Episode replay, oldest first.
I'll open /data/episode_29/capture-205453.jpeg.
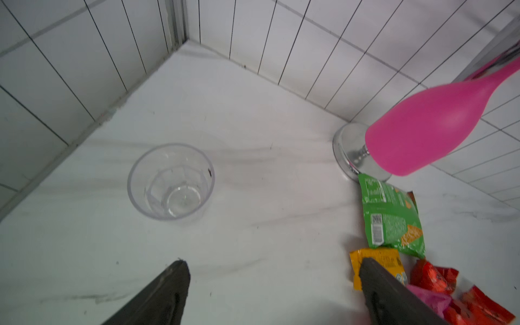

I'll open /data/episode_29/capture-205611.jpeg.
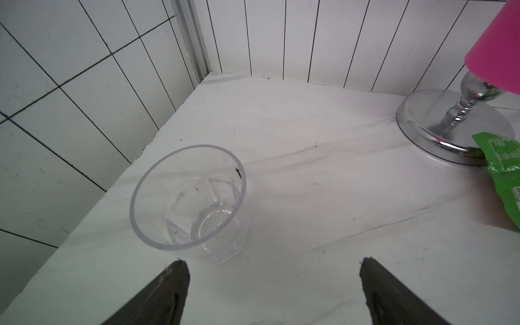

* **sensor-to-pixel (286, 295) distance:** 16.6 centimetres
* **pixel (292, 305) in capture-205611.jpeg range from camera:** 16.2 centimetres
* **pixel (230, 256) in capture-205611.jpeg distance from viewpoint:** 18.6 centimetres
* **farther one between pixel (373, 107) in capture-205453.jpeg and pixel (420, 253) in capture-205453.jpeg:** pixel (373, 107) in capture-205453.jpeg
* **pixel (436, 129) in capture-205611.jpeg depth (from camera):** 26.3 centimetres
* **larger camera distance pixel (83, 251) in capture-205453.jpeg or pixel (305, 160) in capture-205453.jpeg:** pixel (305, 160) in capture-205453.jpeg
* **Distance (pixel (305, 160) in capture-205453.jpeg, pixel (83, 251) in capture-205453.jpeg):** 35.2 centimetres
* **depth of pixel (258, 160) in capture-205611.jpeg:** 25.9 centimetres
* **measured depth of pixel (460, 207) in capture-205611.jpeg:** 21.3 centimetres
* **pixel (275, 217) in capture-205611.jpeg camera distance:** 21.0 centimetres
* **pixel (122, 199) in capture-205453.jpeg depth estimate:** 25.0 centimetres
